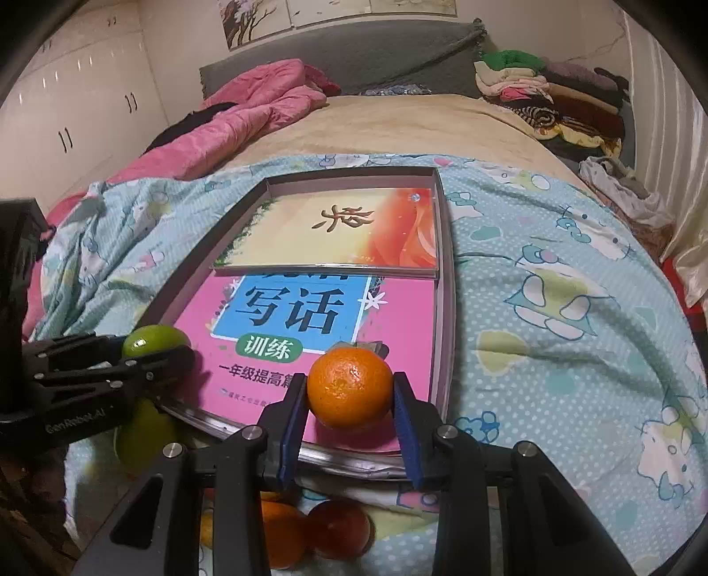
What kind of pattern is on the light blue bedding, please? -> Cartoon characters and small white dots
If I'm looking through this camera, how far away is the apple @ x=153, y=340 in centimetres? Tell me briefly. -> Roughly 14.3cm.
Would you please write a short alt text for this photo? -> A robotic gripper holds an orange fruit above a tray with a pink book on a bed.
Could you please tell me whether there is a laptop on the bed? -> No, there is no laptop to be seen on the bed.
